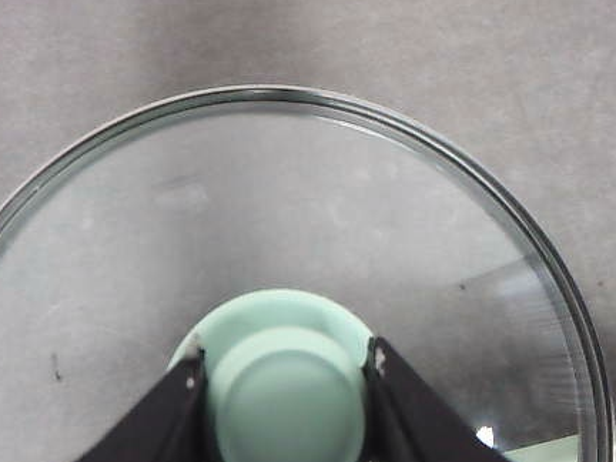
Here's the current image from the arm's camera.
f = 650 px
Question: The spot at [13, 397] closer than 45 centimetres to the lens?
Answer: Yes

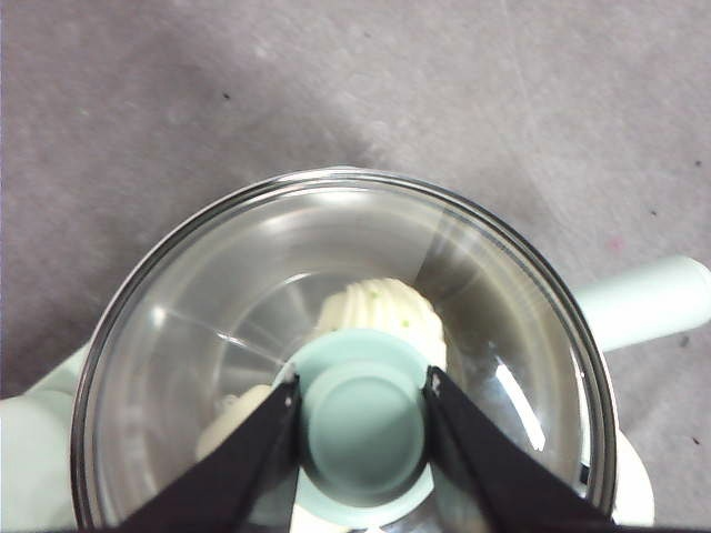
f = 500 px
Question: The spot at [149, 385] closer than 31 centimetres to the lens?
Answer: Yes

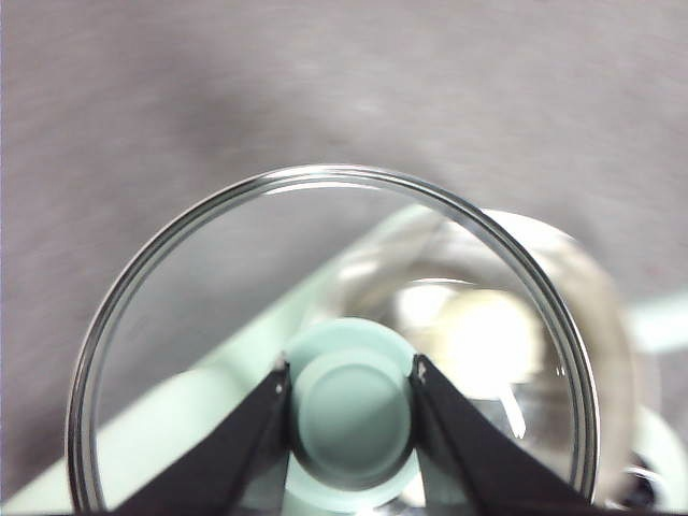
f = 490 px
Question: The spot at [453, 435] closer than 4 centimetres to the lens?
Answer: No

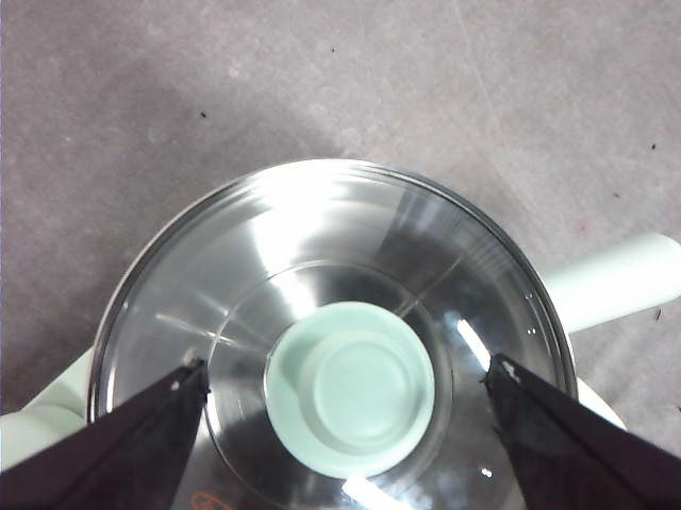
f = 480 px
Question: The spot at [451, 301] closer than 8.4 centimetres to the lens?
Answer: No

